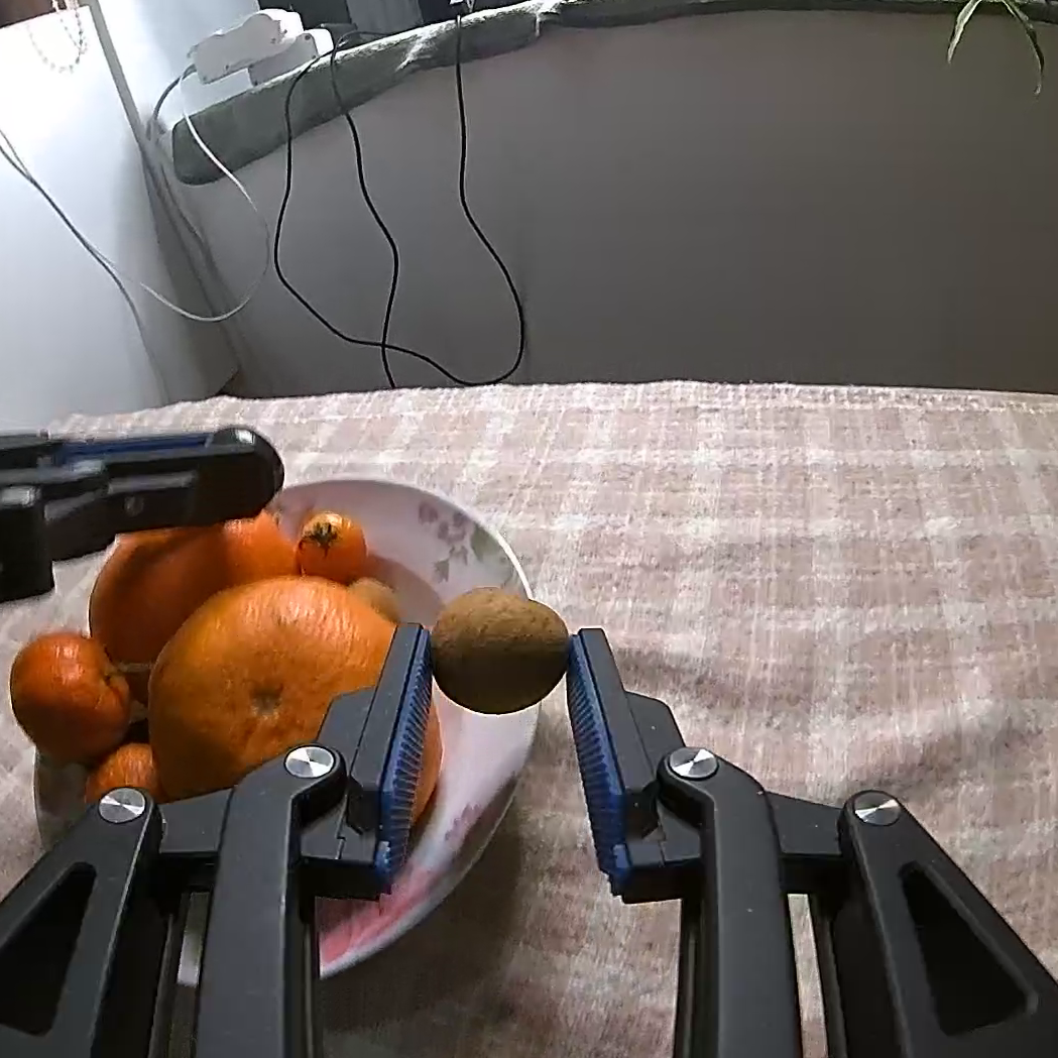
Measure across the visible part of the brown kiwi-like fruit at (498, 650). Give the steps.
Actual span ≈ 2.3 cm
Opposite edges: (479, 711), (516, 596)
Span in the image = sqrt((516 - 479)^2 + (711 - 596)^2) = 121 px
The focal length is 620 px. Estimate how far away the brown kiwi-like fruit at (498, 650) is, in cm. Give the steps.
Depth = focal length * actual span / span in the image = 620 * 2.3 / 121 = 11.8 cm
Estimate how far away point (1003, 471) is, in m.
0.186
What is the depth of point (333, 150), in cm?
49.0
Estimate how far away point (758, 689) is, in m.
0.159
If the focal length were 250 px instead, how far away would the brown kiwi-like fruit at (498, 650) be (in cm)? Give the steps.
Depth = focal length * actual span / span in the image = 250 * 2.3 / 121 = 4.8 cm
